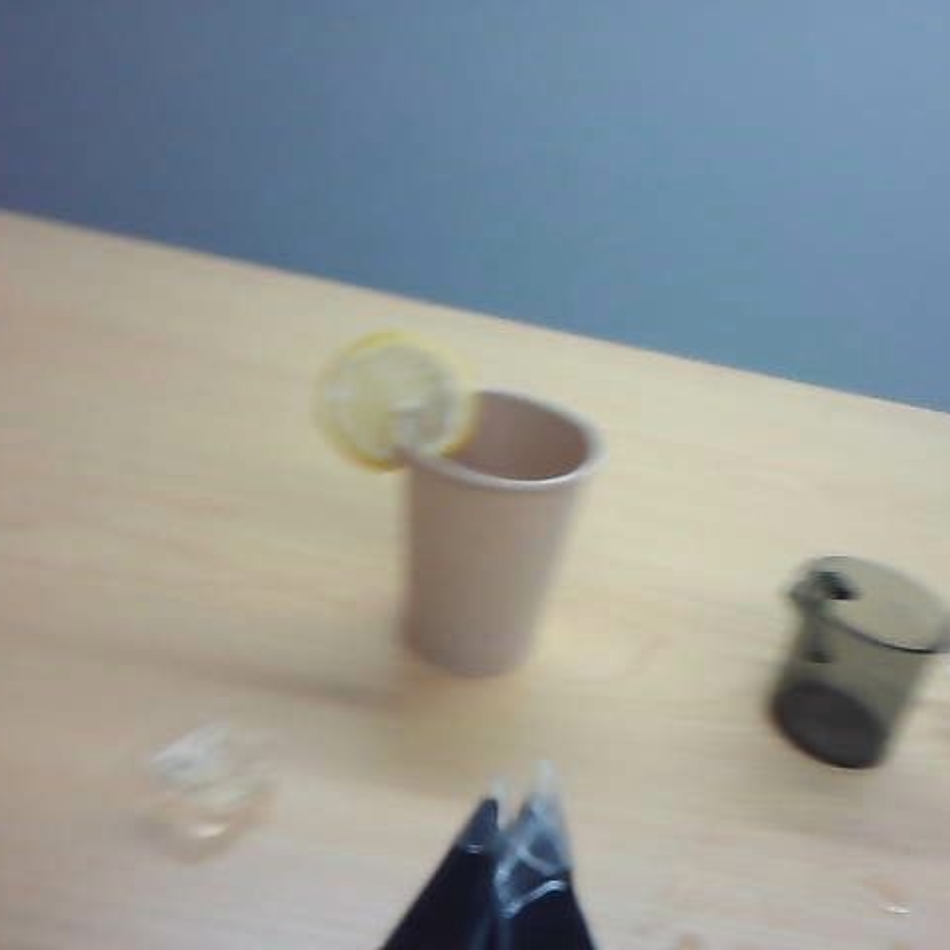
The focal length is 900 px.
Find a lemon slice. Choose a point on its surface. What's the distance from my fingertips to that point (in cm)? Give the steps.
Where the fingertips would meet: pixel (506, 837), depth ≈ 9.5 cm
Lemon slice: pixel (392, 400), depth ≈ 31.5 cm
Ahead = object depth - fingertip depth = 31.5 - 9.5 = 22.0 cm
Right of the fingertips ≈ -6.2 cm
Down from the fingertips ≈ -6.5 cm
Straight-line distance = sqrt(ahead^2 + right^2 + down^2) = sqrt(22.0^2 + (-6.2)^2 + (-6.5)^2) = 23.8 cm
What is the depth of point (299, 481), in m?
0.441
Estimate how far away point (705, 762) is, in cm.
33.0
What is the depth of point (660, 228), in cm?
68.9
